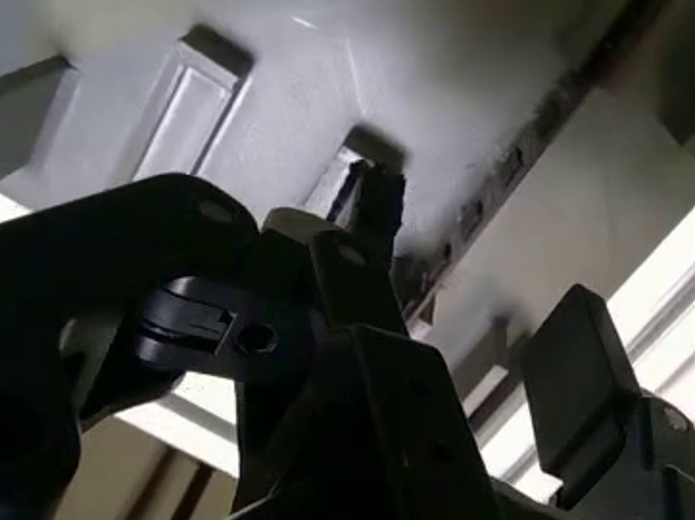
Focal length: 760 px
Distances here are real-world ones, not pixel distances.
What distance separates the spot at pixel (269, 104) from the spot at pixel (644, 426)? 0.134 metres
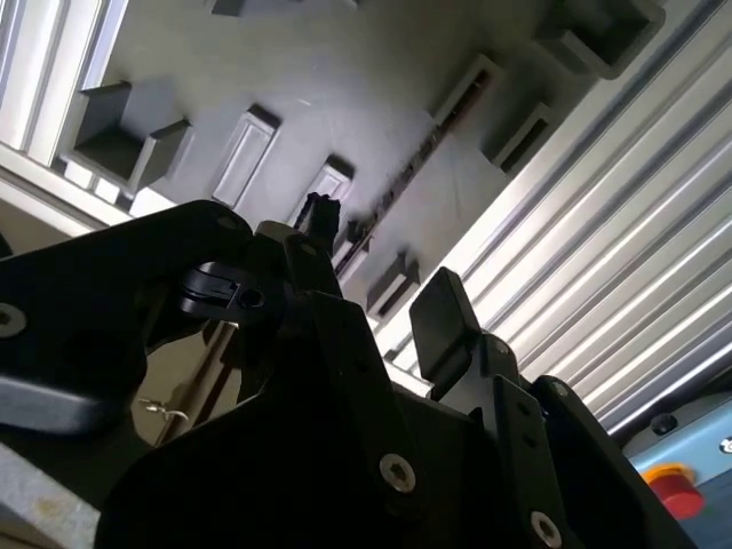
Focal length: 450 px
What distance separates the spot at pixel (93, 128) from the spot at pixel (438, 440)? 0.224 metres
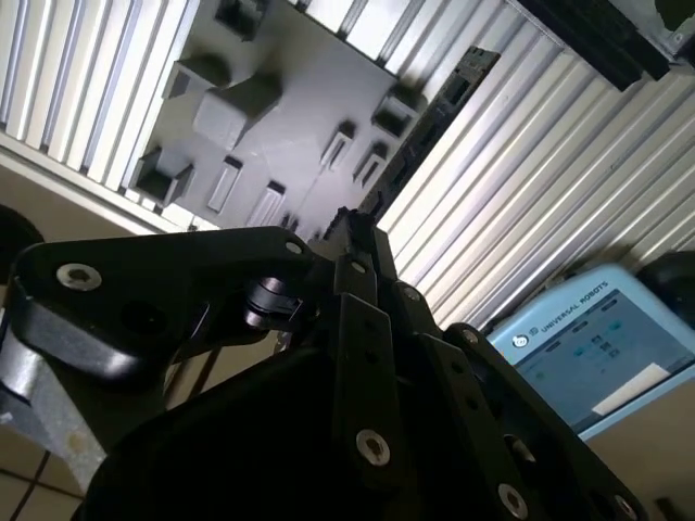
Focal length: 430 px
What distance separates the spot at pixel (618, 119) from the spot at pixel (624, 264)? 0.158 metres
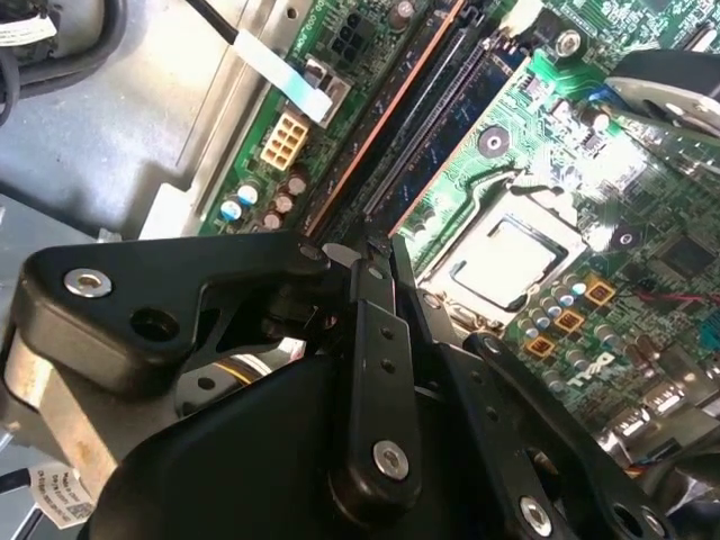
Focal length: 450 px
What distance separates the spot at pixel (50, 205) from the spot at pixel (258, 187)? 0.105 metres
